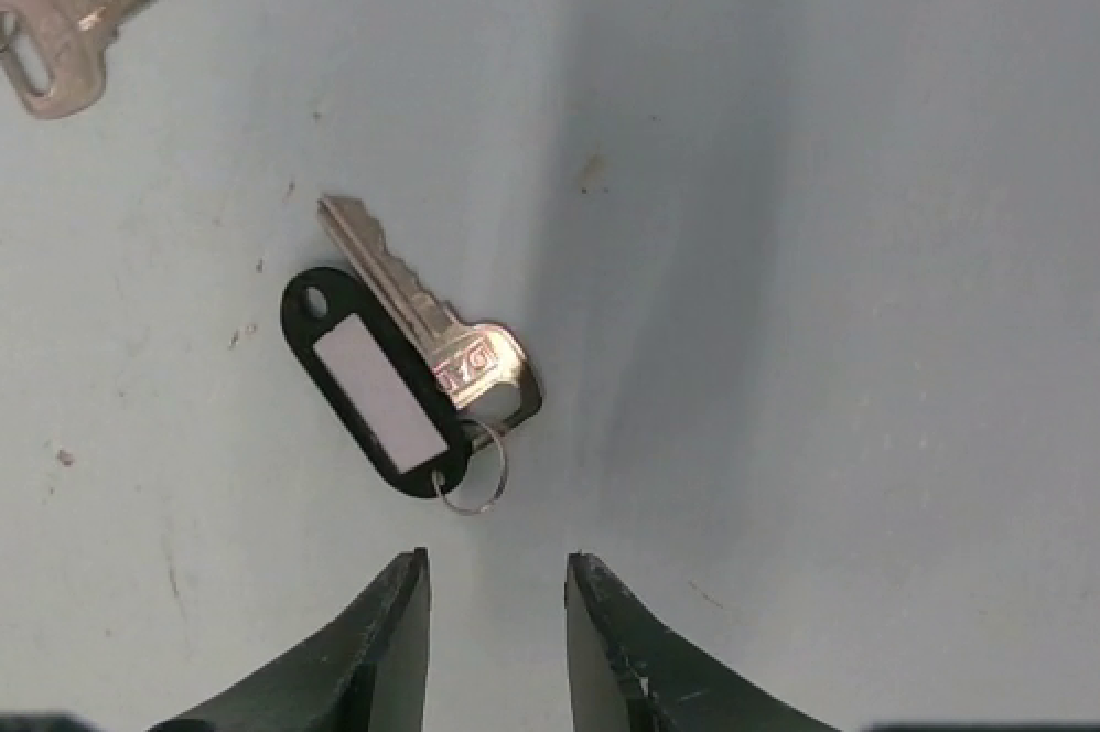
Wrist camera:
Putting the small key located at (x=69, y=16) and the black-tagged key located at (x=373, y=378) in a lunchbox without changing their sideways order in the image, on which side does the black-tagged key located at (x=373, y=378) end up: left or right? Right.
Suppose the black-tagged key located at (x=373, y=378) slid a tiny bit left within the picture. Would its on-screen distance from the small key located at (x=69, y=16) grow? No.
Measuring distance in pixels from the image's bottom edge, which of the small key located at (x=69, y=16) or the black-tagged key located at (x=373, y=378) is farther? The small key.
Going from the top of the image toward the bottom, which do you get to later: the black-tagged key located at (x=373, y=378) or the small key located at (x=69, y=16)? The black-tagged key.
